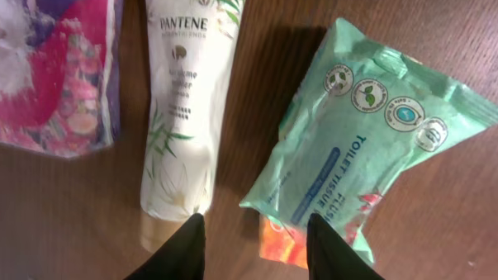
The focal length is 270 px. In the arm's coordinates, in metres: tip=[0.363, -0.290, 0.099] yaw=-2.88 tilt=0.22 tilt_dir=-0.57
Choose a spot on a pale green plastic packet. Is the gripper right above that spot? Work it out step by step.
Pale green plastic packet: at (381, 111)
Going straight down, the gripper lands at: (267, 164)
Offset right in the image ≈ 0.053 m
Offset up in the image ≈ 0.036 m
Image right, in the arm's axes = (cos(yaw), sin(yaw)) = (cos(-2.88), sin(-2.88)) = (-0.966, -0.259)
Image up, in the arm's axes = (-sin(yaw), cos(yaw)) = (0.259, -0.966)
Move = offset right * image right + offset up * image up = 0.053 * (-0.966, -0.259) + 0.036 * (0.259, -0.966) = (-0.042, -0.049) m
Target = tip + move = (0.363, -0.290) + (-0.042, -0.049) = (0.321, -0.339) m
Length of the move = sqrt((-0.042)^2 + (-0.049)^2) = 0.065 m
Lined up (within 0.02 m)? 0.065 >= 0.02, so no
